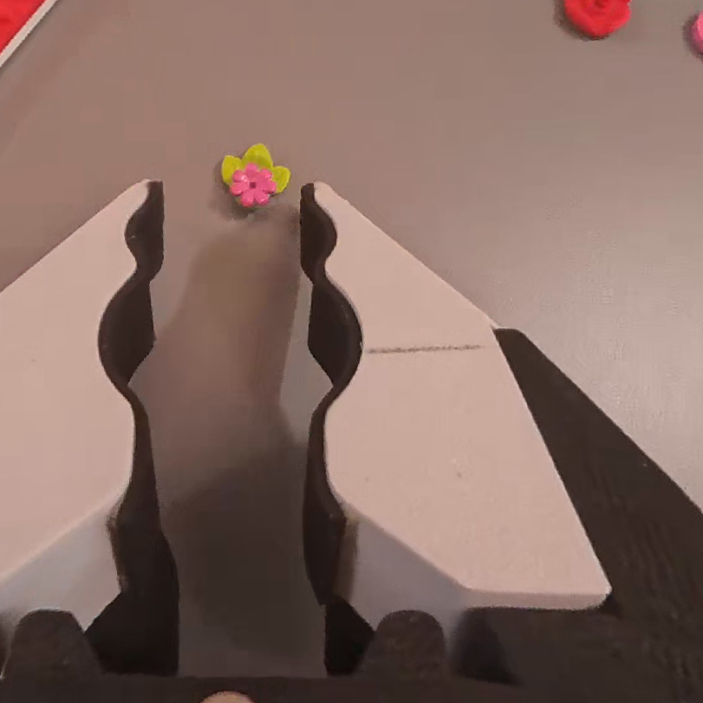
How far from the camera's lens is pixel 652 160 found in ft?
0.581

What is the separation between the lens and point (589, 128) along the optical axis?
17.5 centimetres

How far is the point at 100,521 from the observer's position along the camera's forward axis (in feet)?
0.228

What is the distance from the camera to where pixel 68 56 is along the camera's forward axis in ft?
0.495

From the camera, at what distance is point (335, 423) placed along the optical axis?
0.273 feet

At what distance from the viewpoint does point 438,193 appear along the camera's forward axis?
16.5 centimetres
